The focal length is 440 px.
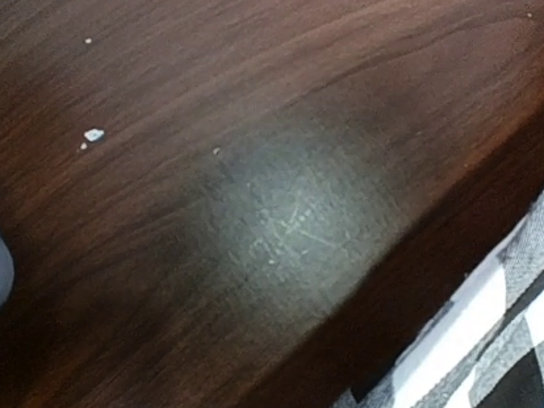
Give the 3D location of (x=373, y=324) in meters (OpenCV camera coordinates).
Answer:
(0.044, 0.051, 0.181)

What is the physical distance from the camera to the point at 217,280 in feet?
0.581

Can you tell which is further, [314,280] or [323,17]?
[323,17]

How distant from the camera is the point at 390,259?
0.187 meters

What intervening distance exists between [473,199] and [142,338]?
163 mm

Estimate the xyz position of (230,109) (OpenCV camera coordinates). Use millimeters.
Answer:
(-18, -41, 191)

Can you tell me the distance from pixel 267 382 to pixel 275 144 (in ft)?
0.330

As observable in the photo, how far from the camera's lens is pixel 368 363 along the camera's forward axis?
0.178 metres

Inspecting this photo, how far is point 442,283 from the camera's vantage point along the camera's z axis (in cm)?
18.8

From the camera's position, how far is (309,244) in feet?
0.605

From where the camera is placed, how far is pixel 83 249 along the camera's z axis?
6.80 inches

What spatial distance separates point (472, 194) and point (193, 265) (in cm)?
13.3

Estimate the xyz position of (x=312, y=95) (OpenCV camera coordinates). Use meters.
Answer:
(0.018, -0.049, 0.196)

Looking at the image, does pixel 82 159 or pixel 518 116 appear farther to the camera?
pixel 518 116

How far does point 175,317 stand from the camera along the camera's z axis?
0.566 feet

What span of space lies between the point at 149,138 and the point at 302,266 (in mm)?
85

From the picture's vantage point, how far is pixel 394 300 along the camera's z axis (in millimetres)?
184

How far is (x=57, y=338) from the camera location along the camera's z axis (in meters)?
0.165

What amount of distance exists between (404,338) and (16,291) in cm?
17.1

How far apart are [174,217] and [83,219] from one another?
0.128 feet

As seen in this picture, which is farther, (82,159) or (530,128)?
(530,128)
